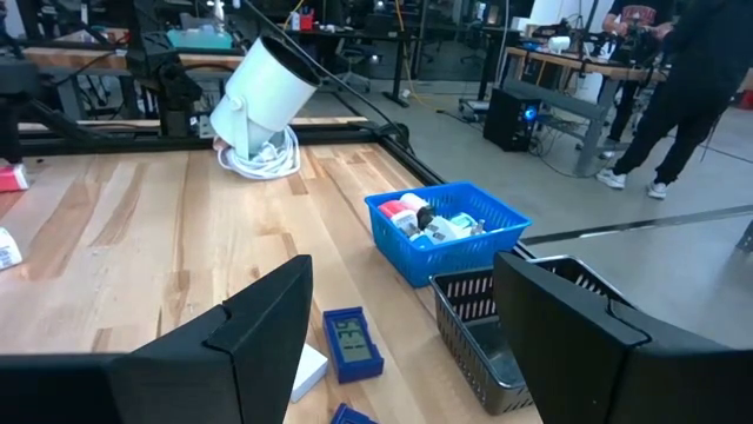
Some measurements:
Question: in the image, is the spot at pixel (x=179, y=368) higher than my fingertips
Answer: no

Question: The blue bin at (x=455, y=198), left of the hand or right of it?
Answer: right

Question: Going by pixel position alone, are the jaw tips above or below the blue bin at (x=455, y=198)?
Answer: below

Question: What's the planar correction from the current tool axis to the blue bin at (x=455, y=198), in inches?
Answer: right: 3.6, down: 3.9

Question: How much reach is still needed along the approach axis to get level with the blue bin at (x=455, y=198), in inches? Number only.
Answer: 14.4

